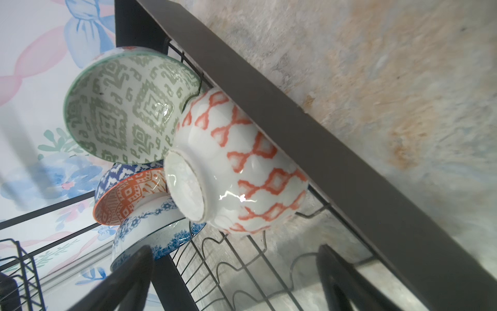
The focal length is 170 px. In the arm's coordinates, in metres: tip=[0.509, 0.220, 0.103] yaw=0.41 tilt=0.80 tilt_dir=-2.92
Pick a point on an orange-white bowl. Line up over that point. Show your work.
Orange-white bowl: at (242, 166)
Where the gripper would land: (258, 233)
Offset right in the picture ≈ -0.005 m
Offset up in the picture ≈ 0.043 m
Picture right, in the arm's axes = (cos(yaw), sin(yaw)) = (cos(0.41), sin(0.41)) = (0.917, 0.399)
Picture up, in the arm's axes = (-sin(yaw), cos(yaw)) = (-0.399, 0.917)
Move = offset right · picture right + offset up · picture up = -0.005 · (0.917, 0.399) + 0.043 · (-0.399, 0.917) = (-0.022, 0.037) m
New position = tip + move = (0.509, 0.220) + (-0.022, 0.037) = (0.487, 0.257) m
Length of the move = √((-0.022)² + 0.037²) = 0.043 m
Lined up already (within 0.02 m)? 0.043 ≥ 0.02, so no
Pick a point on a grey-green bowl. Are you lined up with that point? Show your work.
Grey-green bowl: at (121, 107)
Where the gripper would land: (258, 233)
Offset right in the picture ≈ -0.155 m
Offset up in the picture ≈ 0.064 m
Picture right, in the arm's axes = (cos(yaw), sin(yaw)) = (cos(0.41), sin(0.41)) = (0.917, 0.399)
Picture up, in the arm's axes = (-sin(yaw), cos(yaw)) = (-0.399, 0.917)
Move = offset right · picture right + offset up · picture up = -0.155 · (0.917, 0.399) + 0.064 · (-0.399, 0.917) = (-0.168, -0.003) m
New position = tip + move = (0.509, 0.220) + (-0.168, -0.003) = (0.341, 0.217) m
Length of the move = √((-0.168)² + (-0.003)²) = 0.168 m
Lined up (within 0.02 m)? 0.168 ≥ 0.02, so no
